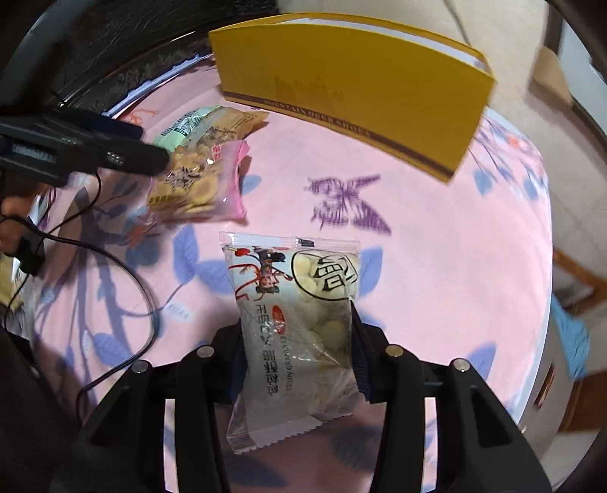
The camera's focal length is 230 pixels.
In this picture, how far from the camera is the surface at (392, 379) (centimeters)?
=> 6.5 centimeters from the camera.
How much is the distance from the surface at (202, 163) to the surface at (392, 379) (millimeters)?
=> Best guess: 198 millimeters.
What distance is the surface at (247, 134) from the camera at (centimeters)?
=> It's roughly 23.0 centimeters from the lens.
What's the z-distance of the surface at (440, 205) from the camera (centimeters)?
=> Maybe 17.8 centimeters.
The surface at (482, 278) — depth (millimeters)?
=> The surface at (482, 278) sits about 143 millimeters away.
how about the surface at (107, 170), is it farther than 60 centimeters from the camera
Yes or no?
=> No.
